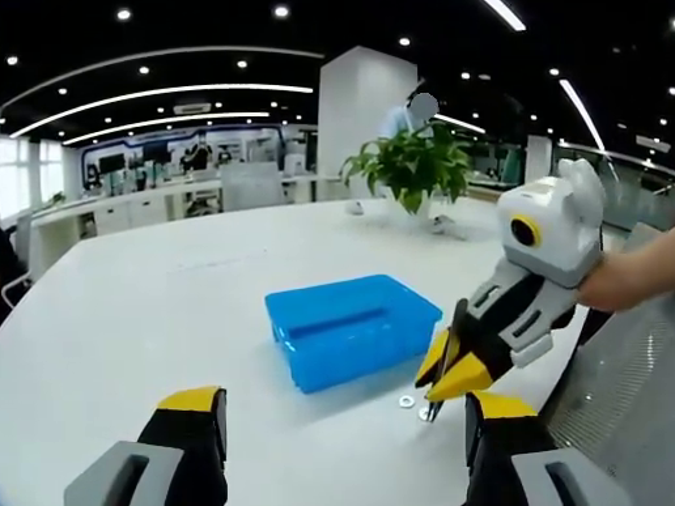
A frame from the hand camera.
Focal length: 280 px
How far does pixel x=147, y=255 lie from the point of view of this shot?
590 millimetres
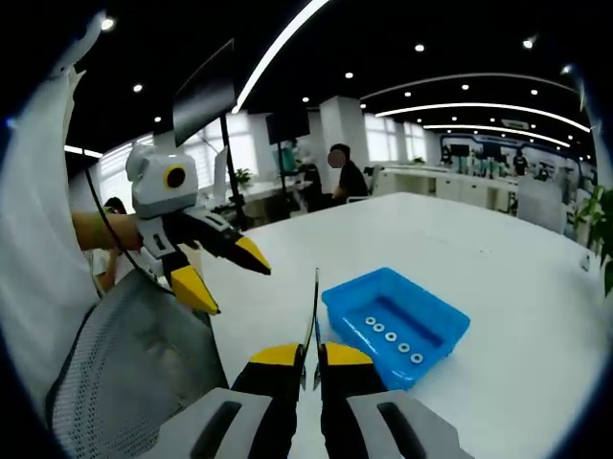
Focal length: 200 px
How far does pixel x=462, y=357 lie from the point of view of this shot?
171 millimetres
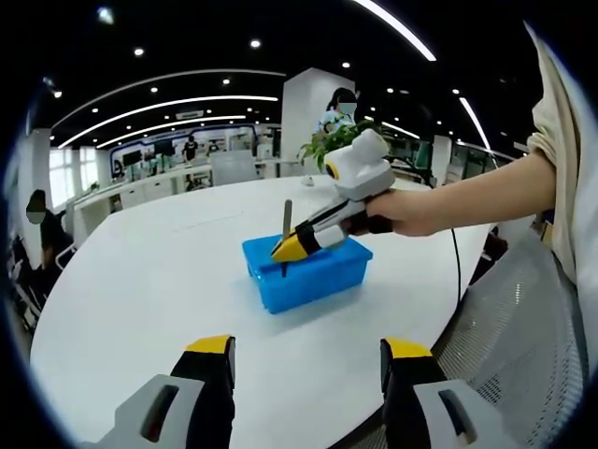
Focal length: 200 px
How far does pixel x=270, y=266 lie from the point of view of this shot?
326 millimetres
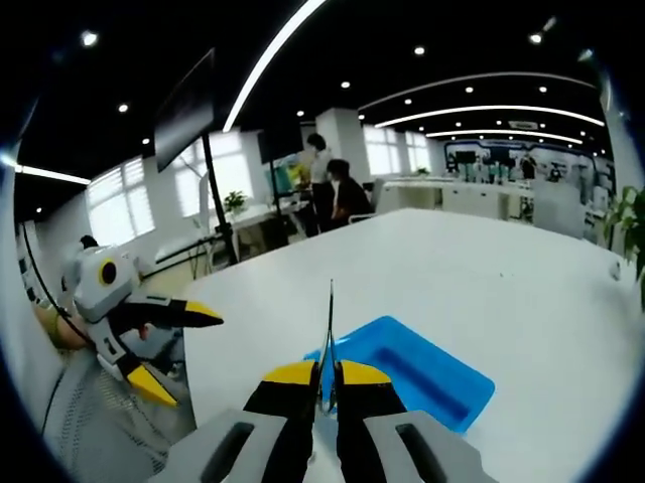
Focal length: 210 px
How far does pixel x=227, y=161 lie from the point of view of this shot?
3615 millimetres
